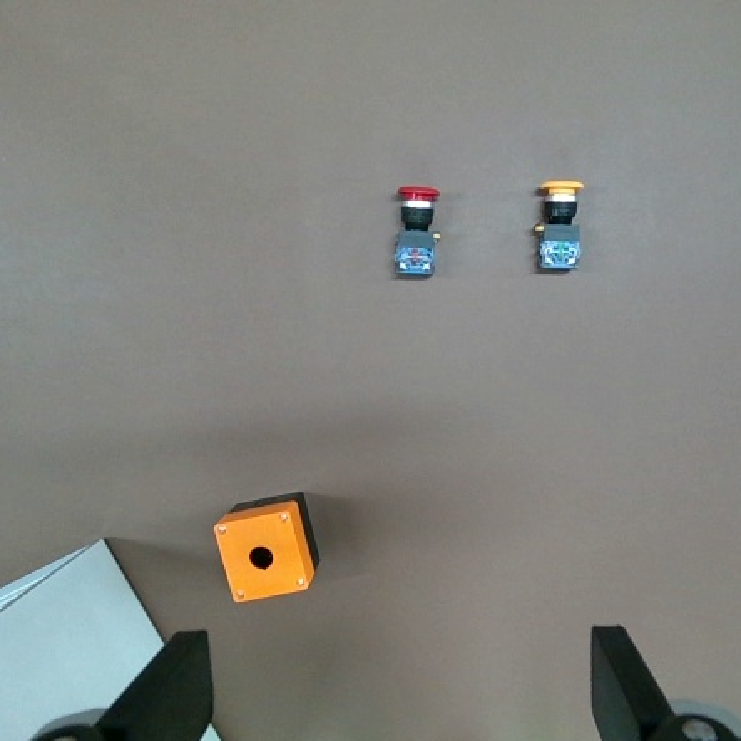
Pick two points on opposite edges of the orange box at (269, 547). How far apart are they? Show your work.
Physical size ≈ 8.6 cm
Edges: (221, 559), (313, 537)
Apparent size = sqrt((313 - 221)^2 + (559 - 537)^2) = 95 px
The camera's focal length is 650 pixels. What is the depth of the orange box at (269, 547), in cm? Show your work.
Depth = focal length * physical size / apparent size = 650 * 8.6 / 95 = 58.8 cm
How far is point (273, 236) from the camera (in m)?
0.605
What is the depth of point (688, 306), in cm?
61.4
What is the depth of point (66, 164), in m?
0.595
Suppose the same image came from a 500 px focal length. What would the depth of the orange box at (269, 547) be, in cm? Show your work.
Depth = focal length * physical size / apparent size = 500 * 8.6 / 95 = 45.3 cm
